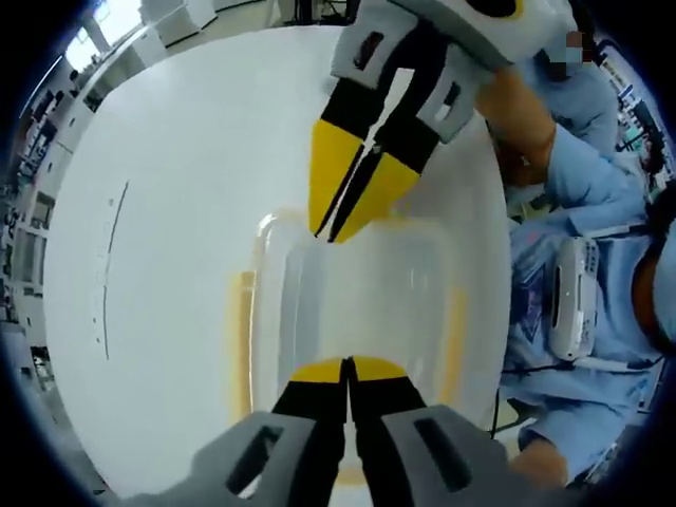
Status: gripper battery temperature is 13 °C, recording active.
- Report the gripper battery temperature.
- 13 °C
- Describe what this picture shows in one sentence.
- Two grippers with yellow-tipped jaws are over a clear plastic container on a white table, with people in light blue clothing at the right.
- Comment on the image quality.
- The image is brightly lit but somewhat soft, with strong fisheye distortion and dark corners.
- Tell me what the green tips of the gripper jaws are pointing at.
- The jaw tips are yellow, not green, and they point toward the clear container.
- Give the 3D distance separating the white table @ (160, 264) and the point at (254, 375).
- 171 mm.
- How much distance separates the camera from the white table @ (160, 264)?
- 202 mm.
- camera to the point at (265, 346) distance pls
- 192 mm.
